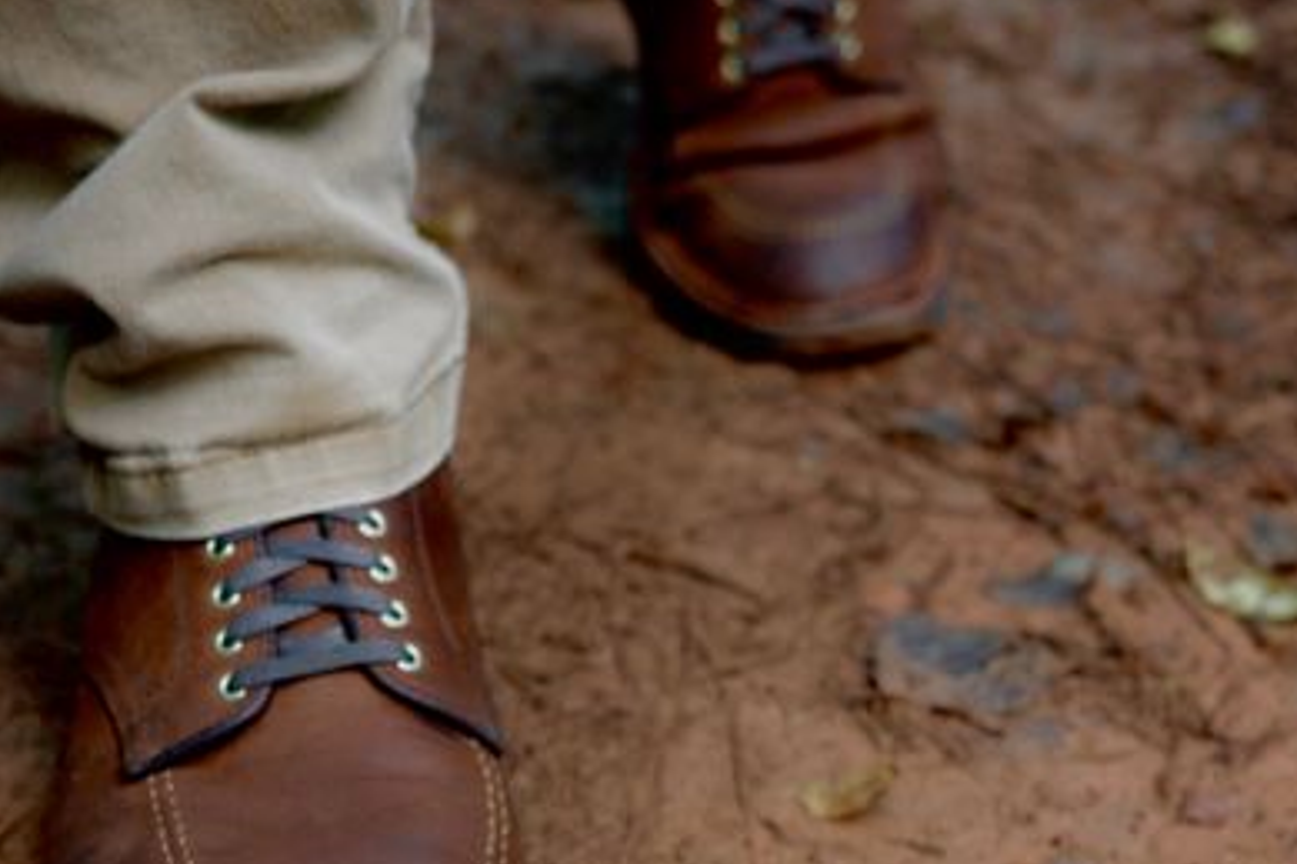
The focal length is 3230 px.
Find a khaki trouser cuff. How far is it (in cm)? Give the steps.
Location: (275, 475)
Endpoints: (95, 512), (451, 435)
Size in the image = √((451 − 95)² + (512 − 435)²) = 364 px
Real size ≈ 8.8 cm
Distance = focal length × real size / size in the image = 3230 × 8.8 / 364 = 78.1 cm
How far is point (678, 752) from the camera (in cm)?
85.9
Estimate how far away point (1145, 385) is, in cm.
101.0
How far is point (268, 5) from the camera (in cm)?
74.0
